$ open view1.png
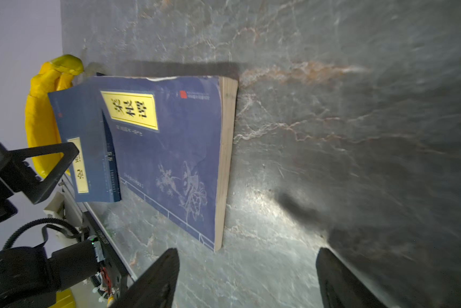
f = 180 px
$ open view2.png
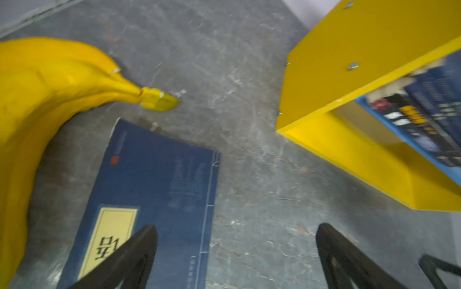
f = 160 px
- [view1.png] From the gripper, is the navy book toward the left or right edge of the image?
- left
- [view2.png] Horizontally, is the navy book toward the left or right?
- left
